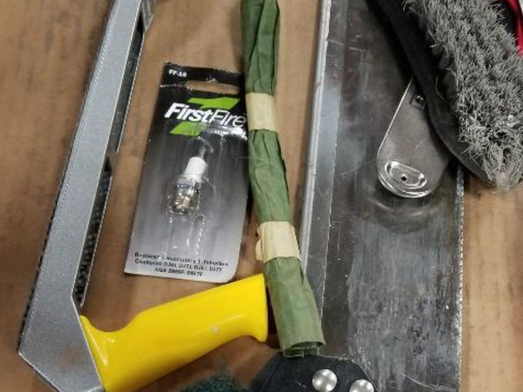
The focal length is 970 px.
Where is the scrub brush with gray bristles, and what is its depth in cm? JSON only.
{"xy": [459, 42], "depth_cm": 62.7}
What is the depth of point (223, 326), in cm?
57.0
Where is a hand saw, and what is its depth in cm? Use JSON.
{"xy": [82, 219], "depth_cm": 56.9}
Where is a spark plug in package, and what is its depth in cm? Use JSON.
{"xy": [191, 179], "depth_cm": 61.2}
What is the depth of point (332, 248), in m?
0.617
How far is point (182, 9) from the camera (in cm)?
68.2
